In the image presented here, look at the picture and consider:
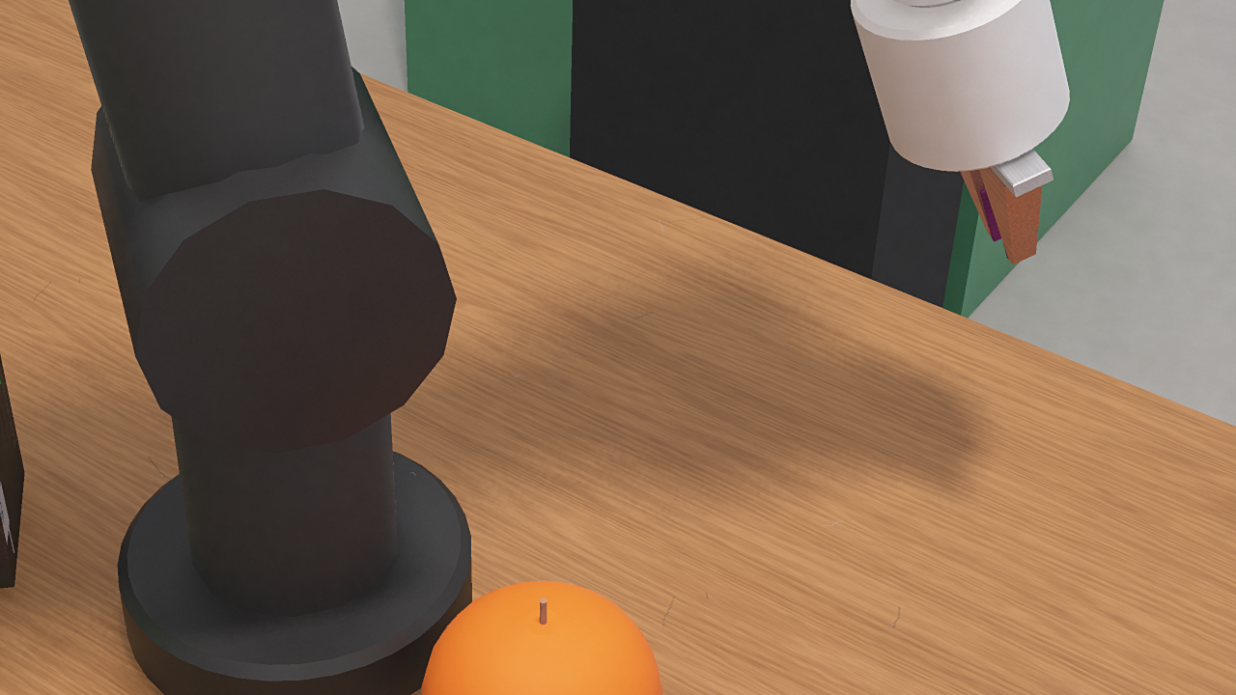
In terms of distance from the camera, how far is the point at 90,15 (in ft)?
1.862

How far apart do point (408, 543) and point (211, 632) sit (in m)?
0.082

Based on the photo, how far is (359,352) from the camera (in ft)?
2.057

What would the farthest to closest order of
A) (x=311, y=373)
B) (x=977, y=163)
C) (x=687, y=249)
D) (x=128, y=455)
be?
(x=687, y=249), (x=128, y=455), (x=977, y=163), (x=311, y=373)

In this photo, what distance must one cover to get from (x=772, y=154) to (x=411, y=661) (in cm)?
150.4

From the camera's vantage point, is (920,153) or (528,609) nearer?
(528,609)

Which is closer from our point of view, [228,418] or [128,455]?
[228,418]

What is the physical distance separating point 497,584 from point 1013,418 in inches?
9.79

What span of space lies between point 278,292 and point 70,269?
0.365 metres

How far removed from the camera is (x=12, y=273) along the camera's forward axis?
928 millimetres

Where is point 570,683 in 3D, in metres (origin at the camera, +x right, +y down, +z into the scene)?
(-0.016, 0.110, 0.642)

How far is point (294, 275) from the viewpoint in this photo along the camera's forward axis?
0.601 metres

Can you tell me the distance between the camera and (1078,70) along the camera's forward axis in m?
2.487

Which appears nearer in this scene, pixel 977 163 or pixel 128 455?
pixel 977 163

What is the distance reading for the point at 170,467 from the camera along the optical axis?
0.824m

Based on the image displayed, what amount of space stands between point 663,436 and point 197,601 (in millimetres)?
226

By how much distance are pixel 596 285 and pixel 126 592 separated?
0.982 ft

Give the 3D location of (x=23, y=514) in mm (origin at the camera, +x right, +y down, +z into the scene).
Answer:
(-242, 68, 799)

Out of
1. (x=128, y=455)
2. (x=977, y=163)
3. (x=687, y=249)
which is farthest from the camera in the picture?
(x=687, y=249)

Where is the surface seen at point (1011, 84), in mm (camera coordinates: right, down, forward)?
(137, -92, 684)

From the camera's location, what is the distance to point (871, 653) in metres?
0.754

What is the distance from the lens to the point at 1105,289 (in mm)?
2554

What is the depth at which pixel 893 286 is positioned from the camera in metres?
2.242
